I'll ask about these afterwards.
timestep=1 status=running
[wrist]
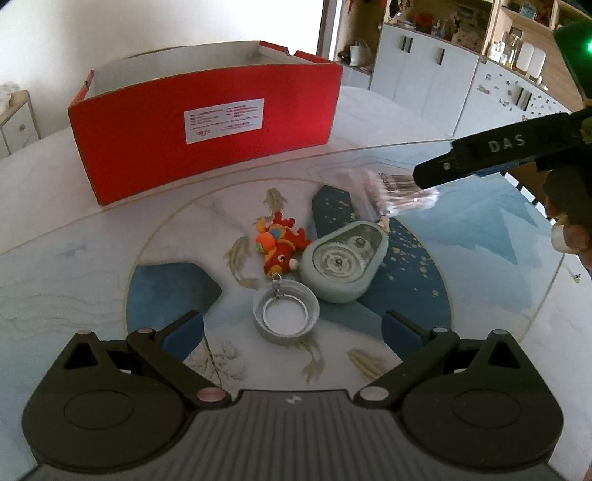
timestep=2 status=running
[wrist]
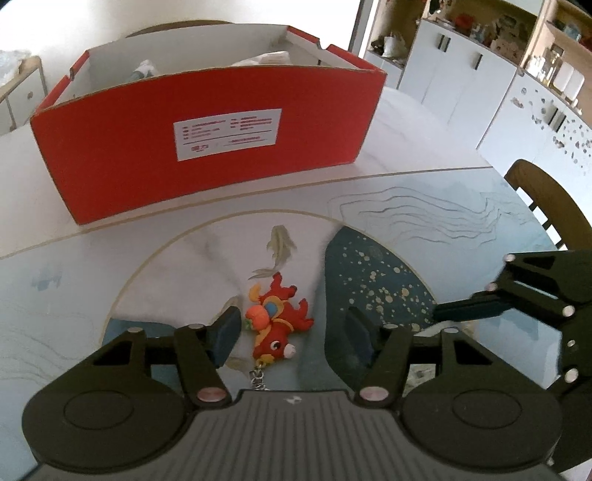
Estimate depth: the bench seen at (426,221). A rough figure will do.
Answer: 25 cm
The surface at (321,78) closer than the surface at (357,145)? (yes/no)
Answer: yes
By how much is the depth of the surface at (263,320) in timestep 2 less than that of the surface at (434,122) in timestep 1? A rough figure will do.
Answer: 169 cm
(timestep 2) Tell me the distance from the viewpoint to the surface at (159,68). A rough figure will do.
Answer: 28 cm
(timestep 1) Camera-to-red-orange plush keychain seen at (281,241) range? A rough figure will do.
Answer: 20 cm
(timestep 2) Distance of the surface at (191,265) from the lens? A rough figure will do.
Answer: 18 cm
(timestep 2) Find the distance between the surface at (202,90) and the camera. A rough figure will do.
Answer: 15 cm
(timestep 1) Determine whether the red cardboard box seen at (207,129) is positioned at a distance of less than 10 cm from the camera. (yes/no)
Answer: no
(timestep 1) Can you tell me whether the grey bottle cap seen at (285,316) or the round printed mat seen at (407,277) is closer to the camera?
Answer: the grey bottle cap
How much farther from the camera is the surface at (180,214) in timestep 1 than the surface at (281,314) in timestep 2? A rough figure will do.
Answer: 7 cm
